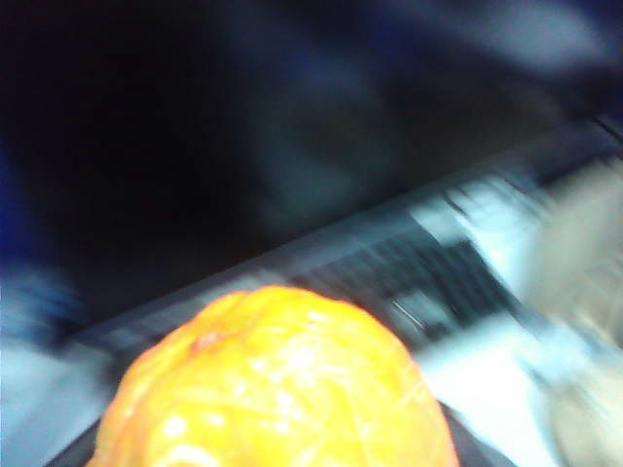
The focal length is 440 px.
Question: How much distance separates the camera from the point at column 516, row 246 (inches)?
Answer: 22.4

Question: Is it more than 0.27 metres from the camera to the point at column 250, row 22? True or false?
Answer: false

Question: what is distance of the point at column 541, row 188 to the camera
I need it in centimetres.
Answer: 60.7

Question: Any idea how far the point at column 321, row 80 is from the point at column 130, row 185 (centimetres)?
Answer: 12.7

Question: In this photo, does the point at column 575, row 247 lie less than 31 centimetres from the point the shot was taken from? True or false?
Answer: false

